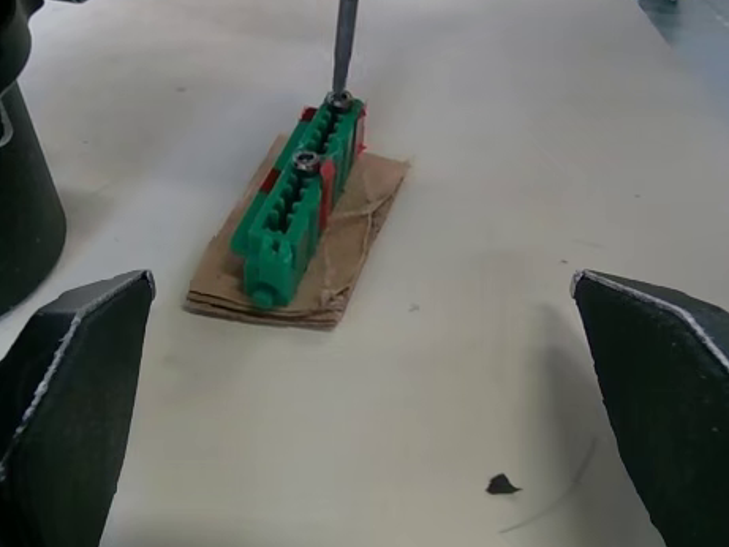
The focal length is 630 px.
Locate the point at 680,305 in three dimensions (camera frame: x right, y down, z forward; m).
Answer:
(0.040, 0.004, 0.081)

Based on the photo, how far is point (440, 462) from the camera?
93 mm

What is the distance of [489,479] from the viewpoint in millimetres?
92

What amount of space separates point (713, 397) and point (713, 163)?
0.313ft

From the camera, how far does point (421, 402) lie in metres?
0.100

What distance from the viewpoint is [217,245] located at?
11.5 centimetres

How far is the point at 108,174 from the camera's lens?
132 mm

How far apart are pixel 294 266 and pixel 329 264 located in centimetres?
1.1

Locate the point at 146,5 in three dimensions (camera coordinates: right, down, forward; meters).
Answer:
(-0.068, -0.083, 0.186)

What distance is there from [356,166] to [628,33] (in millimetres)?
110

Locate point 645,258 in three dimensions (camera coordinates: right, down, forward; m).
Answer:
(0.054, -0.003, 0.124)

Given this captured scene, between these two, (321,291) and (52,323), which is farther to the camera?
(321,291)

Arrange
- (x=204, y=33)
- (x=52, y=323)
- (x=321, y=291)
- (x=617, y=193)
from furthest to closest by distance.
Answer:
(x=204, y=33) → (x=617, y=193) → (x=321, y=291) → (x=52, y=323)

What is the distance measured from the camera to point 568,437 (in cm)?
9.8

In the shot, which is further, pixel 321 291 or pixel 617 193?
pixel 617 193

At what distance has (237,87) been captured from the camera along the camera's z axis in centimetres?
15.7

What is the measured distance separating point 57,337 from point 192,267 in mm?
45

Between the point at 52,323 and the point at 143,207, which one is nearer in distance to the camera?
the point at 52,323

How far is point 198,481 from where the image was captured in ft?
0.288

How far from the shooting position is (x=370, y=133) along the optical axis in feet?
0.483

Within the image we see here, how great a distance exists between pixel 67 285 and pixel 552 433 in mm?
87

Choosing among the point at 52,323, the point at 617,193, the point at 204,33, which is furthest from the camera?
the point at 204,33

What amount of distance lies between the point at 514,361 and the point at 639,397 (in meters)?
0.024
